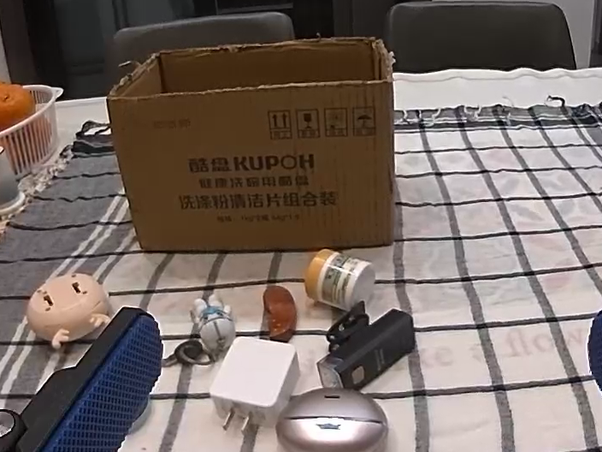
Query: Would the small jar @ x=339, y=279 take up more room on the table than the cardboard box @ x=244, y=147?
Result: no
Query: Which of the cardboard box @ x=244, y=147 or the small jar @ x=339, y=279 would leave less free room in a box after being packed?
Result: the cardboard box
